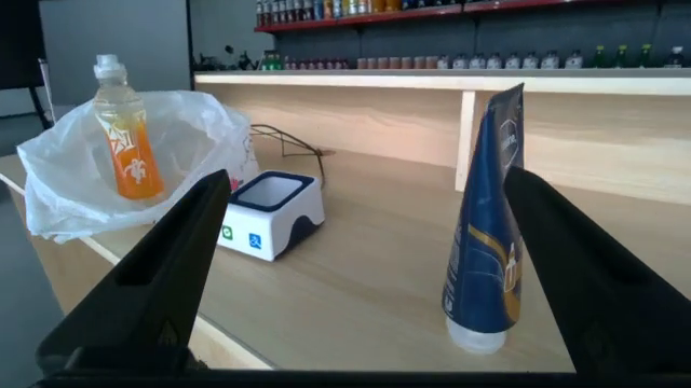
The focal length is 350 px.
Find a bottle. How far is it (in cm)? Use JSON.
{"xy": [119, 104], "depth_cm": 51.5}
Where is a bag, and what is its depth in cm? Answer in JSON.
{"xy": [198, 130], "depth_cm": 63.9}
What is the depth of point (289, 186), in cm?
45.8
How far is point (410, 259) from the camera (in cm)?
42.5
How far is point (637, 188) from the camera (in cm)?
47.9
